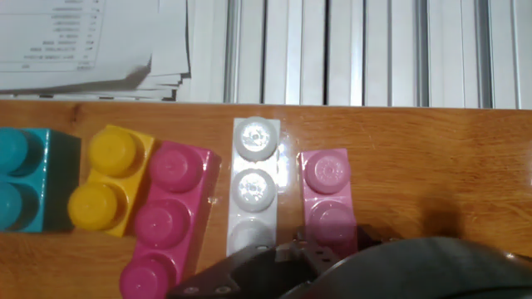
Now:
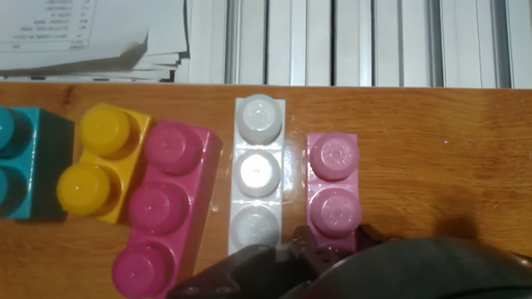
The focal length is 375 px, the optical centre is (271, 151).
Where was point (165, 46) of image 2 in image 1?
[168, 68]
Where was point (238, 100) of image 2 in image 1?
[236, 120]
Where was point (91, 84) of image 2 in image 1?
[97, 102]
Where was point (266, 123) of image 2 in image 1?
[262, 144]
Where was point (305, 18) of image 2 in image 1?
[299, 40]
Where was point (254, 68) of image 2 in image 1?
[252, 87]
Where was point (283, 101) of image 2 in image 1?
[277, 122]
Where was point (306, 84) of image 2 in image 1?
[300, 102]
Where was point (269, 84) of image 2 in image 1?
[265, 103]
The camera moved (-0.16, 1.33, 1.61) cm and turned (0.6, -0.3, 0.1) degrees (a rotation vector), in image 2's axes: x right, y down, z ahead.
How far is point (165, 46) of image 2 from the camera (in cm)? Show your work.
Match in image 1: (168, 68)
Lens distortion: small
With the camera's turn undone = (168, 68) rotated by (-0.6, 0.3, -0.1) degrees = (170, 72)
Disparity in y = 72 − 46 = 26 px
Pixels from centre = 72 − 151 = -79 px
Depth = (focal length × move down − pixels from centre × move ahead) ÷ disparity = (375 × 1.33 − (-79) × 1.61) ÷ 26 = (498.75 − (-127.19)) ÷ 26 = 625.94 ÷ 26 = 24.1 cm
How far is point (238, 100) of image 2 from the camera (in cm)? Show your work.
Match in image 1: (236, 120)
Lens distortion: small
With the camera's turn undone = (236, 120) rotated by (-0.6, 0.3, -0.1) degrees = (238, 124)
Disparity in y = 124 − 100 = 24 px
Pixels from centre = 124 − 151 = -27 px
Depth = (focal length × move down − pixels from centre × move ahead) ÷ disparity = (375 × 1.33 − (-27) × 1.61) ÷ 24 = (498.75 − (-43.47)) ÷ 24 = 542.22 ÷ 24 = 22.6 cm
